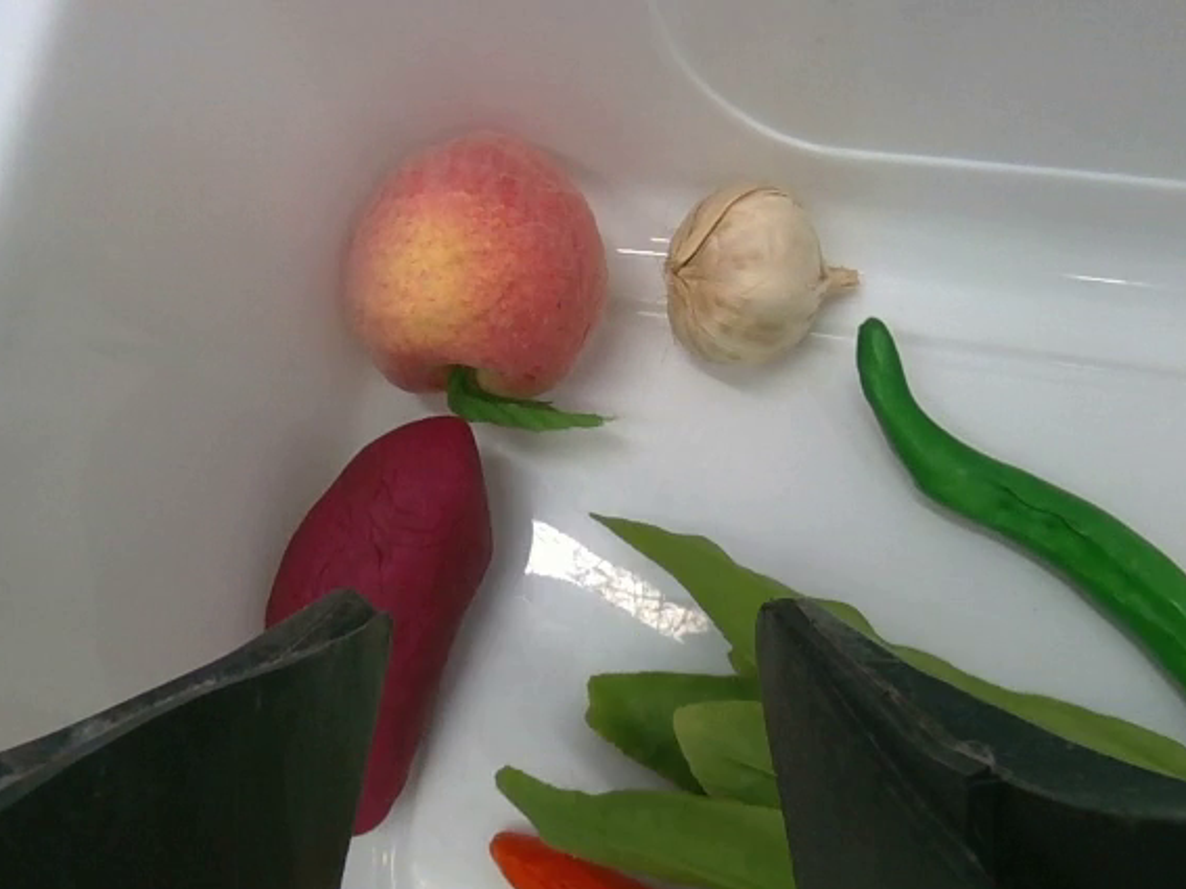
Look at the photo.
1. Measure the width of the peach at (475, 266) from the image.
(A) 33mm
(B) 66mm
(C) 17mm
(D) 9mm
B
2. Teleop here, how wide is the garlic bulb at (754, 281) so I can set the jaws?
(A) 30mm
(B) 69mm
(C) 46mm
C
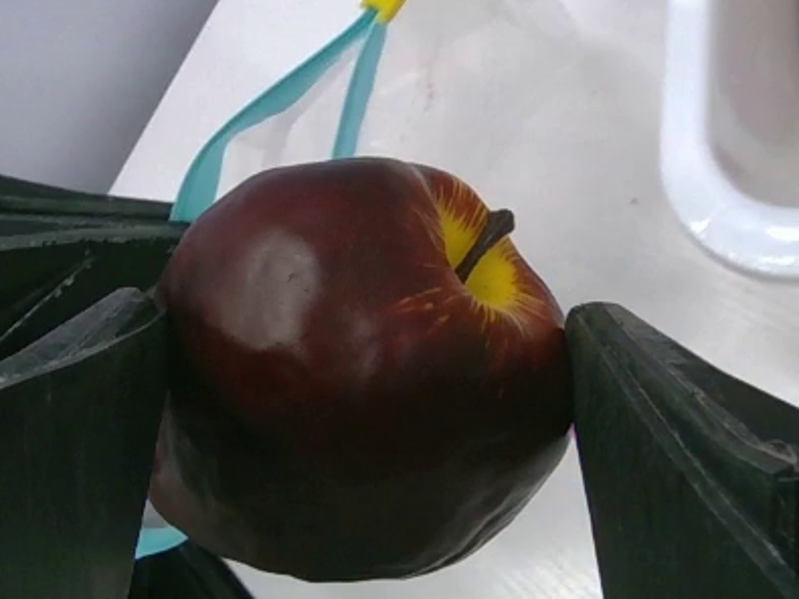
3. Measure the width of the dark red apple at (363, 436) from the image.
(A) 22mm
(B) 36mm
(C) 60mm
C
